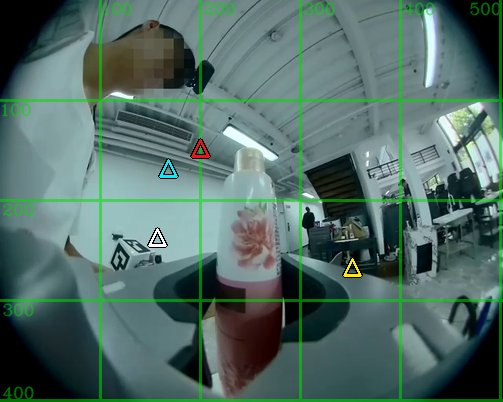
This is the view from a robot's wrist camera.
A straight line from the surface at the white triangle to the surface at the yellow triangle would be 3.54 m long.
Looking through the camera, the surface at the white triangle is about 1.74 m away.
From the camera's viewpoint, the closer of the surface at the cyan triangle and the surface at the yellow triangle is the surface at the yellow triangle.
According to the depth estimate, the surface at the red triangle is 2.32 m from the camera.
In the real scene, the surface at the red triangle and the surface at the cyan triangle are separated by 0.79 m, point to point.
